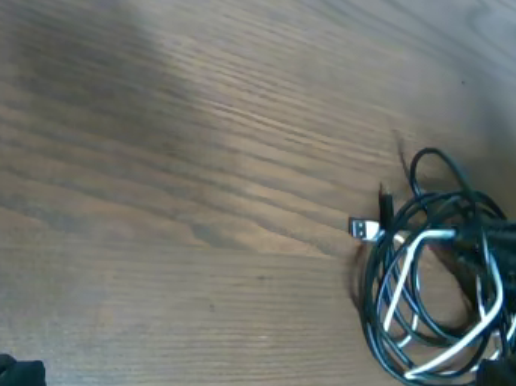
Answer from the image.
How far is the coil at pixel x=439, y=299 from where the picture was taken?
I'd estimate 38.8 cm.

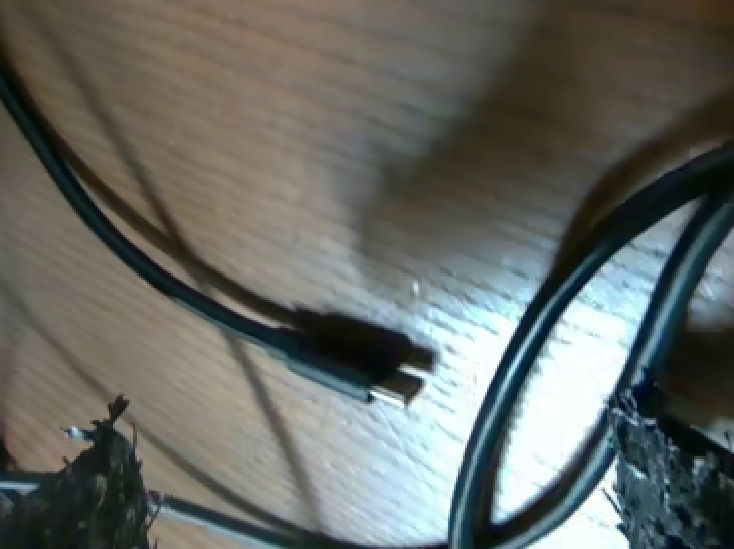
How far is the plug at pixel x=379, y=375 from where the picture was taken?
I'd estimate 12.6 cm.

